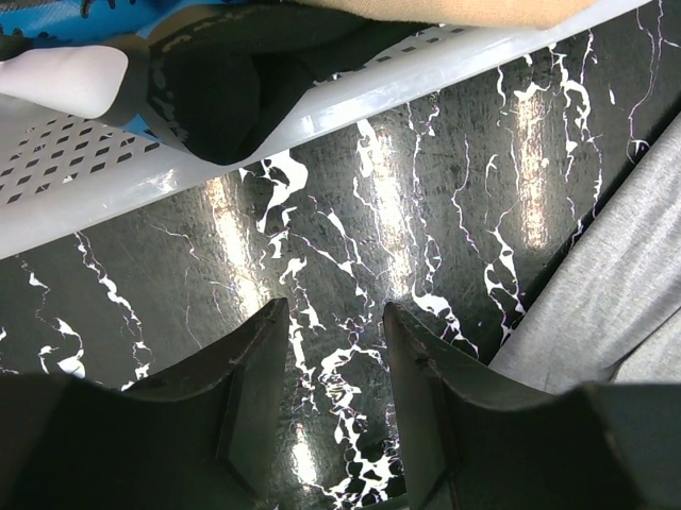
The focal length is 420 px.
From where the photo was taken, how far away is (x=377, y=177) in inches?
10.31

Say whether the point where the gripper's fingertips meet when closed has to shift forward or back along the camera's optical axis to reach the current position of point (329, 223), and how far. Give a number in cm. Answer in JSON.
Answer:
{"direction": "forward", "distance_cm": 11.7}

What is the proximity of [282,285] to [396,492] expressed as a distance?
8.57 inches

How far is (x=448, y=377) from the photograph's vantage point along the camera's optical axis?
0.265ft

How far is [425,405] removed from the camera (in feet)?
0.289

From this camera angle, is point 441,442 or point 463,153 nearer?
point 441,442

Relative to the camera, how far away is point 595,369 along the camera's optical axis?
34.6 cm

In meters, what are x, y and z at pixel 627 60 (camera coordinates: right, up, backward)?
(0.184, 0.128, -0.264)

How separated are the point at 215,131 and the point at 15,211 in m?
0.080

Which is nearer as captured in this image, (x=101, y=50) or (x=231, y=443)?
(x=231, y=443)

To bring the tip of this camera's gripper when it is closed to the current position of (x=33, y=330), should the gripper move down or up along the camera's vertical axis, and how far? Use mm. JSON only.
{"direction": "down", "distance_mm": 26}

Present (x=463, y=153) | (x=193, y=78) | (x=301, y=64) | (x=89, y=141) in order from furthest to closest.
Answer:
(x=463, y=153) > (x=89, y=141) > (x=301, y=64) > (x=193, y=78)

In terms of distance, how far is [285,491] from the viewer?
0.332 m

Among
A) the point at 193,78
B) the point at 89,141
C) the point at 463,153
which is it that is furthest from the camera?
the point at 463,153

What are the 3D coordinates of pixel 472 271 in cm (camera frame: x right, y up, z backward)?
(9.3, -0.9, -29.6)

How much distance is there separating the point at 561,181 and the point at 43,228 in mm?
295

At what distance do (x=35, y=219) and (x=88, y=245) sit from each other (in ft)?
0.378

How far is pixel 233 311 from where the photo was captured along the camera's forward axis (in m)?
0.274

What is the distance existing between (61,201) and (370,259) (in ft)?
0.596

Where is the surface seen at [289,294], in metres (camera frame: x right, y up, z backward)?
(-0.035, -0.024, -0.278)

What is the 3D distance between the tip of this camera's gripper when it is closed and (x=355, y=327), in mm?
148

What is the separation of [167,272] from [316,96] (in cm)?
16.5

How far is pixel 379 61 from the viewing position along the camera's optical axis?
0.151 m

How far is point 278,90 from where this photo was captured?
133 mm

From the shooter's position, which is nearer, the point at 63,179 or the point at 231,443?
the point at 231,443

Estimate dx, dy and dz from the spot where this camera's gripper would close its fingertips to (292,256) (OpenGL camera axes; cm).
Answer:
(-3.0, 2.1, -12.0)

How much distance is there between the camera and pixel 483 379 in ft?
0.263
